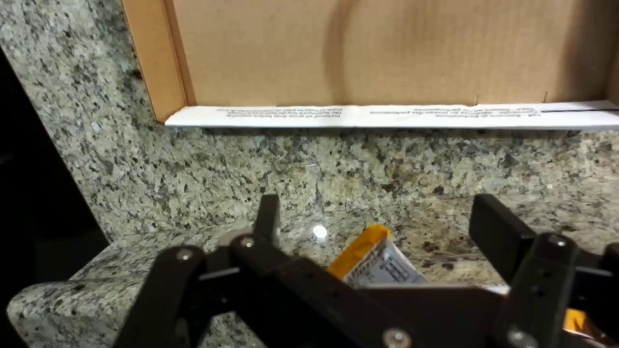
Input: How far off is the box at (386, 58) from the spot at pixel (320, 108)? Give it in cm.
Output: about 6.1cm
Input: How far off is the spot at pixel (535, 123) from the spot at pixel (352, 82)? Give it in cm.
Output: about 12.6cm
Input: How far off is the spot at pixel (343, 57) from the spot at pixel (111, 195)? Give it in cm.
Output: about 28.9cm
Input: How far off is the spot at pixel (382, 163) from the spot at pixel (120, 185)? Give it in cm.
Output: about 27.3cm
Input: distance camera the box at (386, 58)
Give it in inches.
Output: about 10.2in
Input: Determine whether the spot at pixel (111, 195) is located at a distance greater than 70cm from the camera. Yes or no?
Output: no
